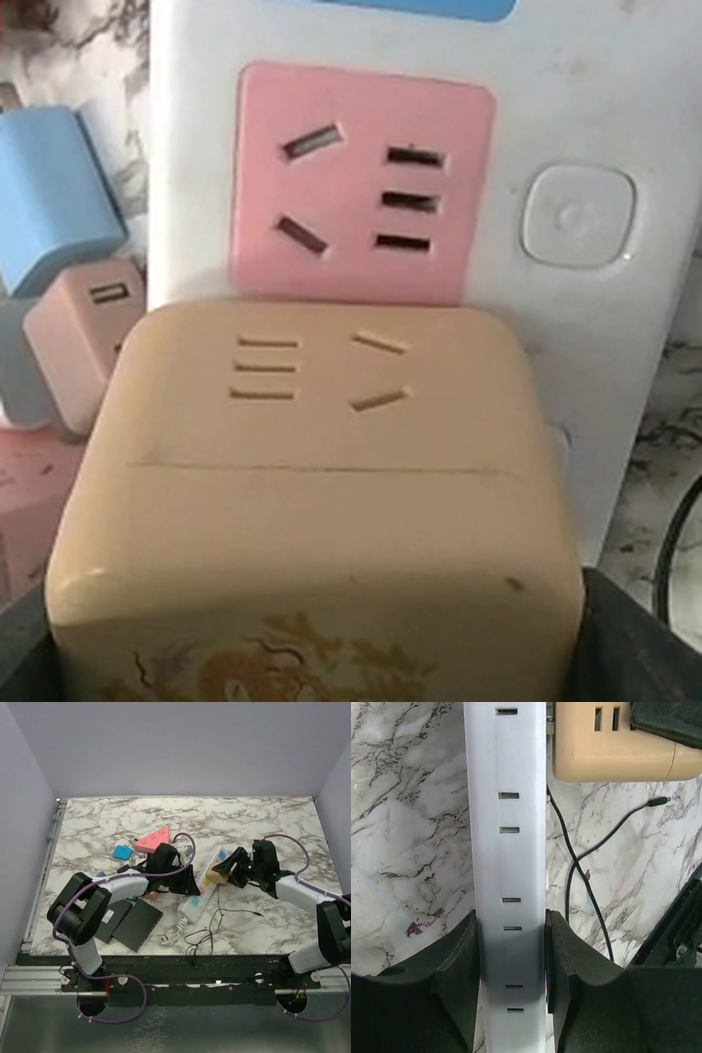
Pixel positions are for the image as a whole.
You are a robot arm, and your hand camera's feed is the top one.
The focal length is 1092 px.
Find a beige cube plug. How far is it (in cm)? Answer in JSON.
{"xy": [314, 581], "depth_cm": 10.9}
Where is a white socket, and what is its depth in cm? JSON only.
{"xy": [645, 67], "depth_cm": 13.9}
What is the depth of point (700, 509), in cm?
19.7
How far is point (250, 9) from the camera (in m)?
0.136
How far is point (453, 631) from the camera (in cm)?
11.1
